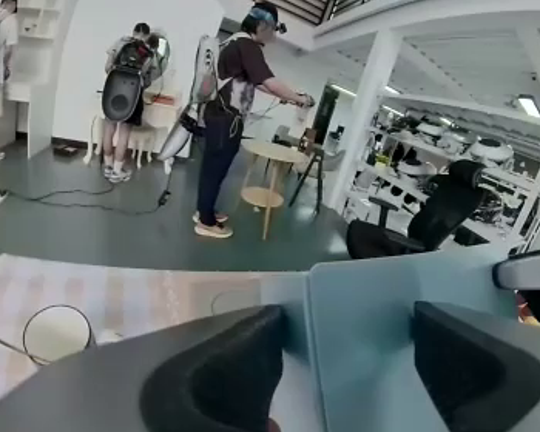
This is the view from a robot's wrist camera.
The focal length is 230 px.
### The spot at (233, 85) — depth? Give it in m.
1.335

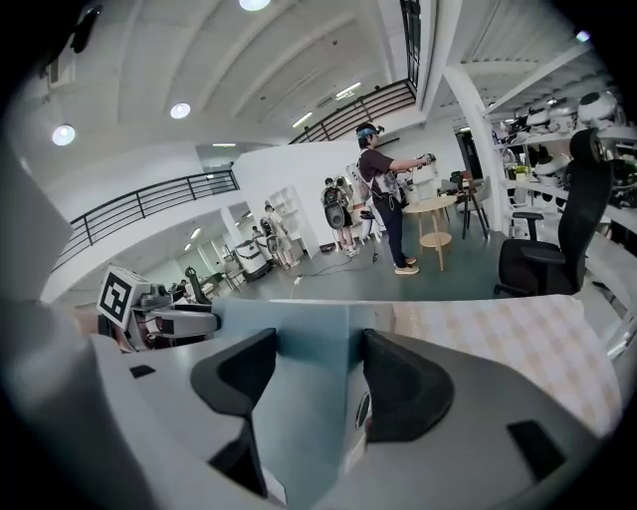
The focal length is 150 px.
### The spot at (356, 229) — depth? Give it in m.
2.845

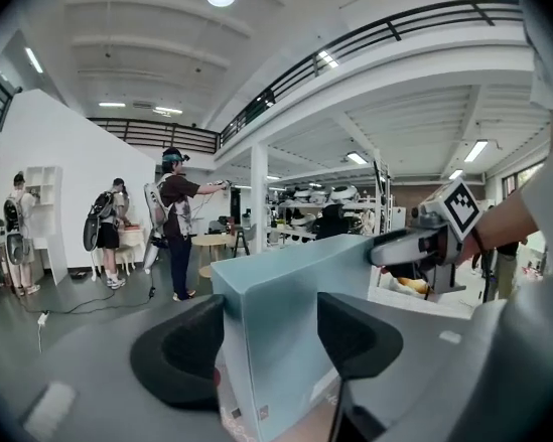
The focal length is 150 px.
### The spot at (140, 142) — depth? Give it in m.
2.662

